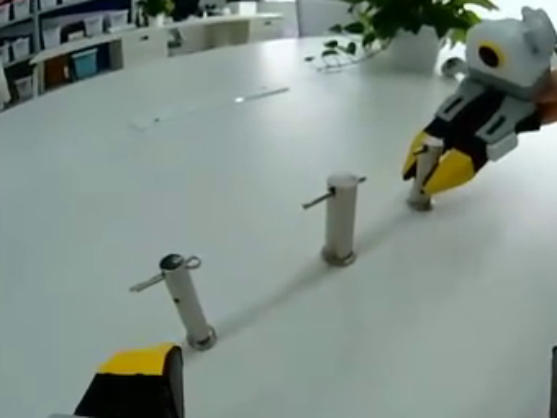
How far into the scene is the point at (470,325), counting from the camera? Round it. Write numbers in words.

nineteen centimetres

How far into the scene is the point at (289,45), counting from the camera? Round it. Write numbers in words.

one hundred eleven centimetres

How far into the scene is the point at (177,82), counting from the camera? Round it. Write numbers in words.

seventy-one centimetres

